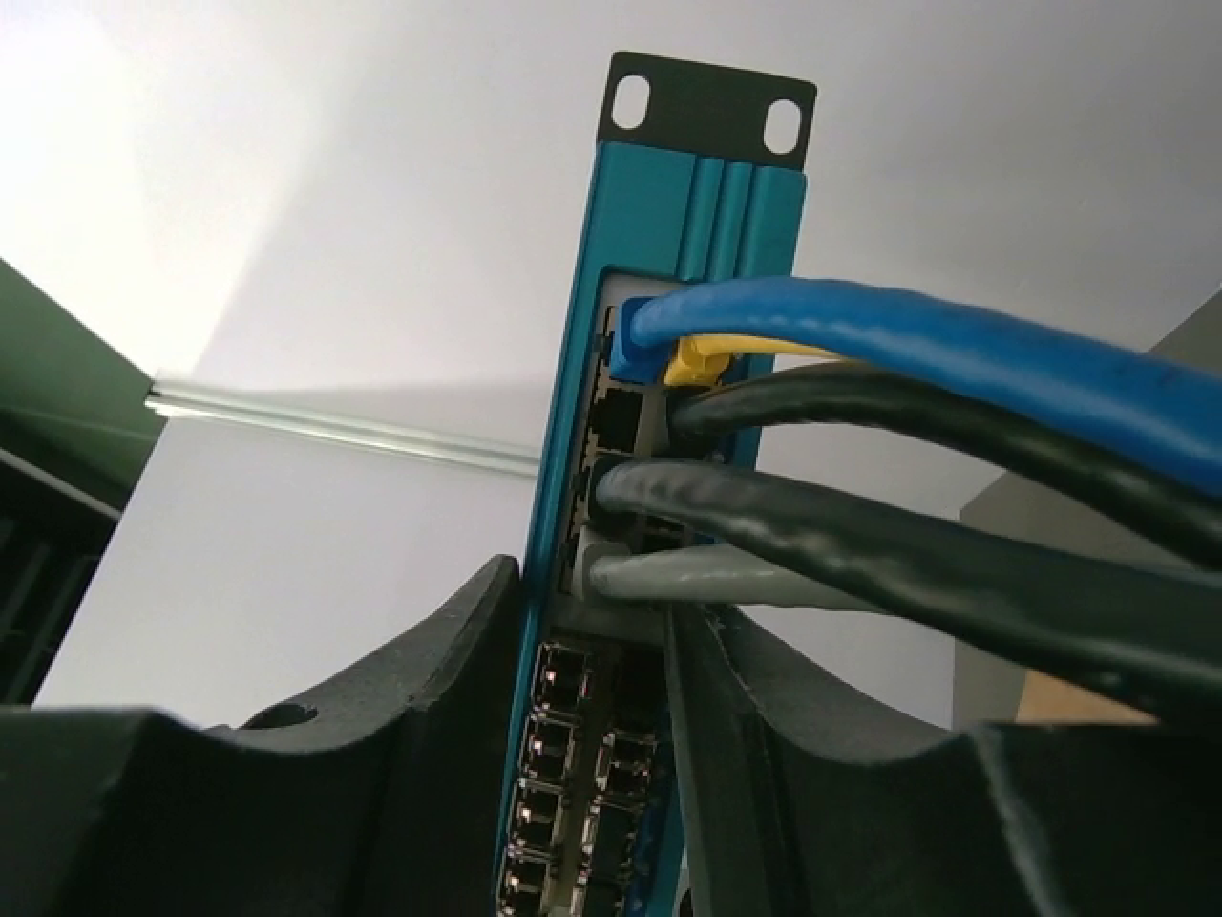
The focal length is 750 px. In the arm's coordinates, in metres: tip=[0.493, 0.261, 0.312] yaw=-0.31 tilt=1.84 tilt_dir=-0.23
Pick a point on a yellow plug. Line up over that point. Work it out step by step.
Yellow plug: pixel (701, 358)
Where the gripper would land: (592, 566)
Error right in the picture ≈ 0.022 m
Error up in the picture ≈ -0.041 m, after correcting for the viewing angle (in raw pixels, the point is above the landing spot)
Picture right, in the arm's axes = (cos(yaw), sin(yaw)) = (cos(-0.31), sin(-0.31)) = (0.952, -0.305)
Picture up, in the arm's axes = (-sin(yaw), cos(yaw)) = (0.305, 0.952)
Move = error right × picture right + error up × picture up = 0.022 × (0.952, -0.305) + (-0.041) × (0.305, 0.952) = (0.008, -0.046) m
New position = tip + move = (0.493, 0.261) + (0.008, -0.046) = (0.501, 0.215) m
Length of the move = √(0.008² + (-0.046)²) = 0.047 m
Lined up already (within 0.02 m)? 0.047 ≥ 0.02, so no
